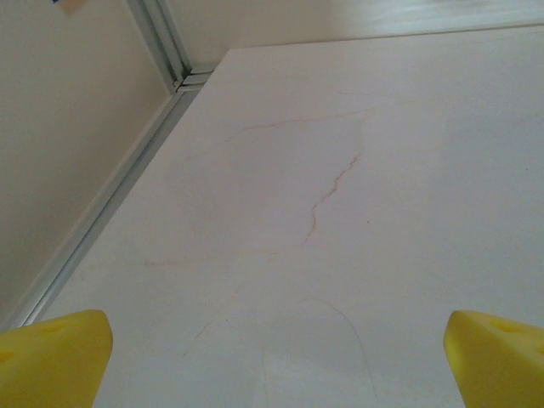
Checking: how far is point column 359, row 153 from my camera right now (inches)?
11.5 in
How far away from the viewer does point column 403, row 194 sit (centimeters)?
25.5 cm
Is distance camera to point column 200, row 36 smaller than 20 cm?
No
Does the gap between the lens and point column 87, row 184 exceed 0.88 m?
No
